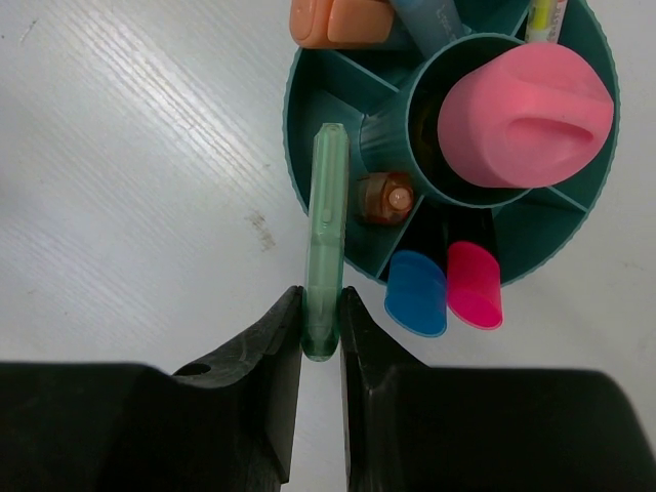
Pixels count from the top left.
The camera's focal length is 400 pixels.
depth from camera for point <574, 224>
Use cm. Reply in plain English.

Point <574, 224> lies at roughly 18.6 cm from the camera.

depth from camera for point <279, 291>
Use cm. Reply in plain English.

Along the camera's viewing axis, point <279, 291> is 27.0 cm out.

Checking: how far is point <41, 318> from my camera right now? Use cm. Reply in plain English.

Point <41, 318> sits 25.5 cm from the camera.

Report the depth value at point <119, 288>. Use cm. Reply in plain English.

The distance between the lens and point <119, 288> is 25.8 cm.

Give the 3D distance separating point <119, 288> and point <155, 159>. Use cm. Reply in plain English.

The 3D distance between point <119, 288> and point <155, 159> comes to 8.6 cm.

